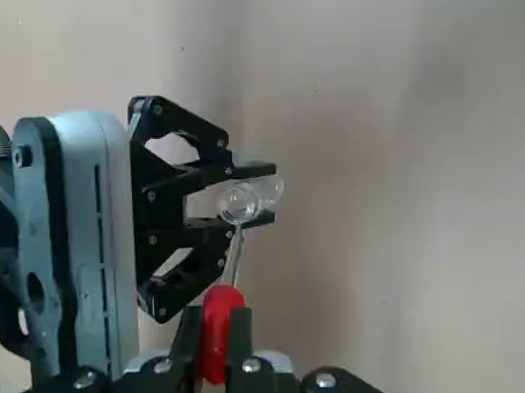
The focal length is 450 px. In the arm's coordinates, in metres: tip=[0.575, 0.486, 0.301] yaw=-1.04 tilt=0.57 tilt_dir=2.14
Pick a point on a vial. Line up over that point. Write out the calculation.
Vial: at (240, 201)
Going straight down, the gripper lands at: (409, 195)
Error right in the picture ≈ -0.067 m
Error up in the picture ≈ 0.018 m
Picture right, in the arm's axes = (cos(yaw), sin(yaw)) = (cos(-1.04), sin(-1.04)) = (0.506, -0.862)
Picture up, in the arm's axes = (-sin(yaw), cos(yaw)) = (0.862, 0.506)
Move = error right * picture right + error up * picture up = -0.067 * (0.506, -0.862) + 0.018 * (0.862, 0.506) = (-0.018, 0.067) m
New position = tip + move = (0.575, 0.486) + (-0.018, 0.067) = (0.557, 0.553) m
Length of the move = sqrt((-0.018)^2 + 0.067^2) = 0.069 m
Lined up before moving (within 0.02 m)? 0.069 >= 0.02, so no
